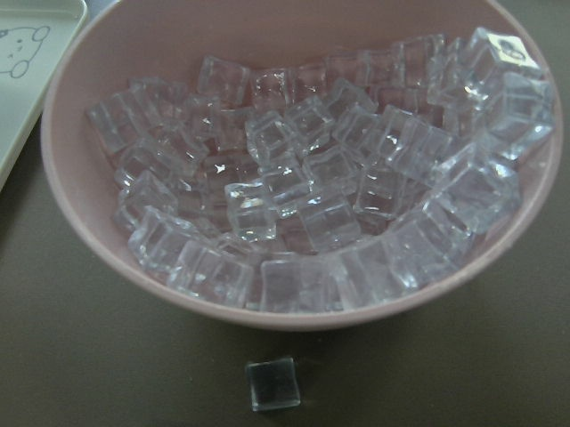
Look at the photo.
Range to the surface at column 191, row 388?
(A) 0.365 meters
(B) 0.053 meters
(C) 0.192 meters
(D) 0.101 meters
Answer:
C
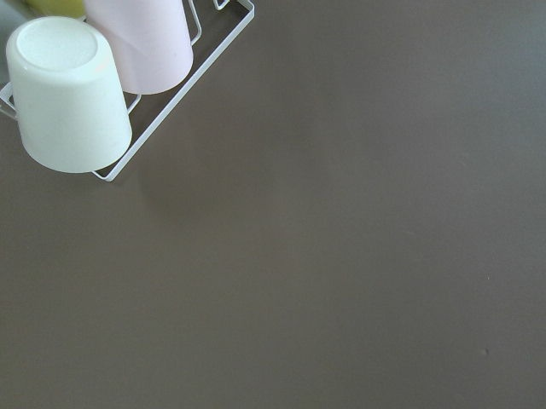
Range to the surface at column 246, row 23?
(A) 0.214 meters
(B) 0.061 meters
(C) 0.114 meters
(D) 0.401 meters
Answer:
D
